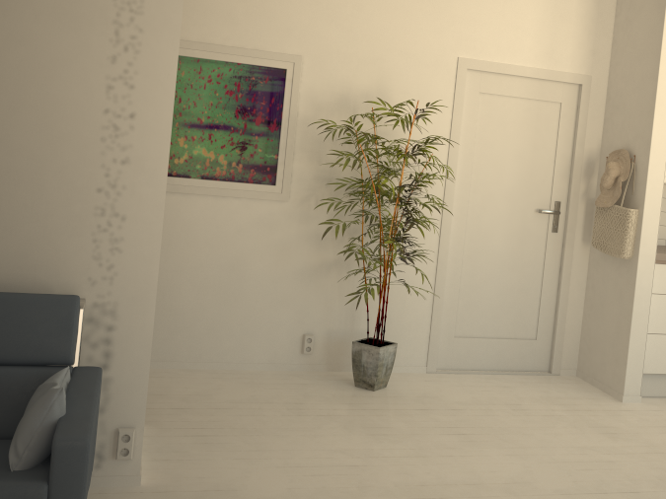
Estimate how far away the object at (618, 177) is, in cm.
561.4
